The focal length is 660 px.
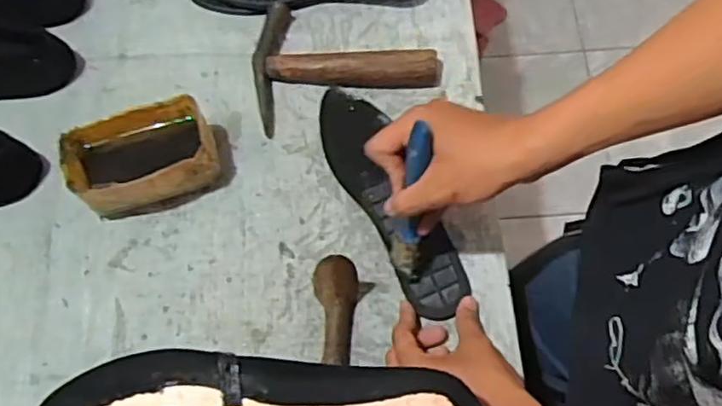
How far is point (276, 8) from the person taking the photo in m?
0.669

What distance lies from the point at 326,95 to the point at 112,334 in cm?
29.8

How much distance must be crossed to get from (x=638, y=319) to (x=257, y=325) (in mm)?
312

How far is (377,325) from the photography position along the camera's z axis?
579 millimetres

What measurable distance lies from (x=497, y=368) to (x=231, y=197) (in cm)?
29.3

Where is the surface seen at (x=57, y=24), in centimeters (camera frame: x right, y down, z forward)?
(-31.7, -18.7, 68.9)

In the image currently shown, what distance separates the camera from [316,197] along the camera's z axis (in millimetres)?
626

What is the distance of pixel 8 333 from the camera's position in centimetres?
58.4

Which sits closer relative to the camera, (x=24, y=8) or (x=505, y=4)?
(x=24, y=8)

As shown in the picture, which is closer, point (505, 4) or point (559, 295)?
point (559, 295)

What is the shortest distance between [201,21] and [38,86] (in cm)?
17.6

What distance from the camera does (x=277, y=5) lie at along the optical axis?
672 mm

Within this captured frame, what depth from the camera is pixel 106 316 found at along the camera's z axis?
1.937 feet

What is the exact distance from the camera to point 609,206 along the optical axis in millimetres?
527

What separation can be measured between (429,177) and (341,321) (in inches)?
6.03

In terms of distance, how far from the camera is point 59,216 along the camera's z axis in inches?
24.54

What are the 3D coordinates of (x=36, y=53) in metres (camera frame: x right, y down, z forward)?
(-0.320, -0.147, 0.649)

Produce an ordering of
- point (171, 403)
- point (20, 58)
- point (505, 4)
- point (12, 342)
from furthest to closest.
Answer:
point (505, 4), point (20, 58), point (12, 342), point (171, 403)

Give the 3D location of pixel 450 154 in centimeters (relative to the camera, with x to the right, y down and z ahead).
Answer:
(6.3, -3.4, 46.5)

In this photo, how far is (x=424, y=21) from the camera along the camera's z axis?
68.8cm

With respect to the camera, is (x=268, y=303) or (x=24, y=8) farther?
(x=24, y=8)

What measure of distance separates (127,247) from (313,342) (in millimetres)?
198

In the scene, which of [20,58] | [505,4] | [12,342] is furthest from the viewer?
[505,4]
